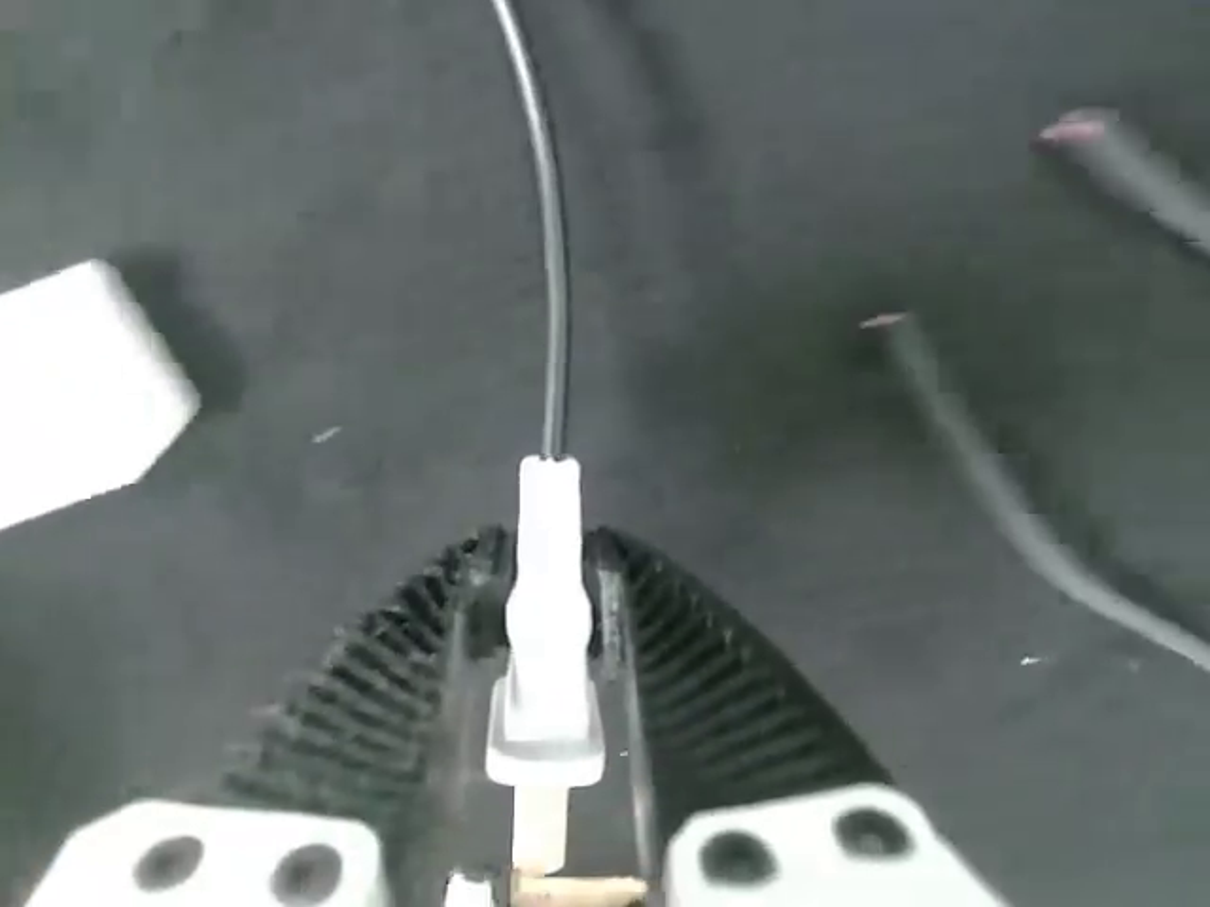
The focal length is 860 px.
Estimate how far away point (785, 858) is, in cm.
7.4
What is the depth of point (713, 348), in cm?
14.2
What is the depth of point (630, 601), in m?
0.12
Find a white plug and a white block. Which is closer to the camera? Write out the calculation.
White plug: pixel (545, 662), depth ≈ 12.1 cm
White block: pixel (80, 390), depth ≈ 14.3 cm
Comparison: 12.1 < 14.3
Closer: white plug
